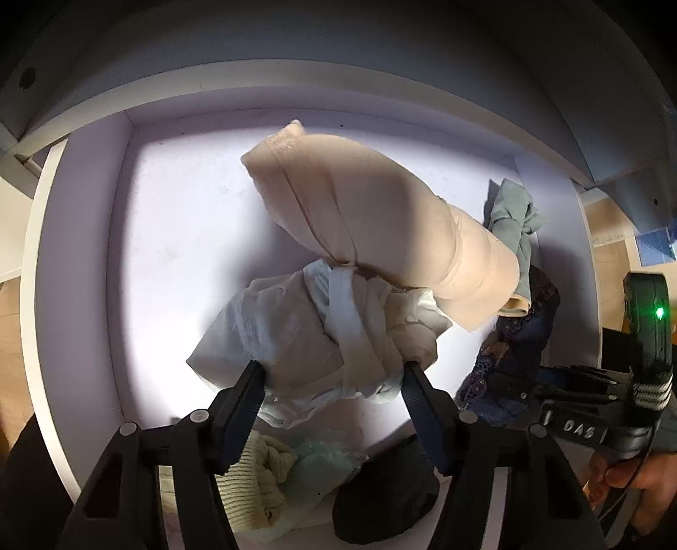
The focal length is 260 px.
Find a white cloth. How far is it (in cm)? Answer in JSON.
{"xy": [330, 335], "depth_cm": 10.6}
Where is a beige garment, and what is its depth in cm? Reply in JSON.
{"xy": [346, 201], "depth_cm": 9.4}
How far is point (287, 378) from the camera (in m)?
0.103
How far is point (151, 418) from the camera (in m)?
0.126
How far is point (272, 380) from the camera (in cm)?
10.3
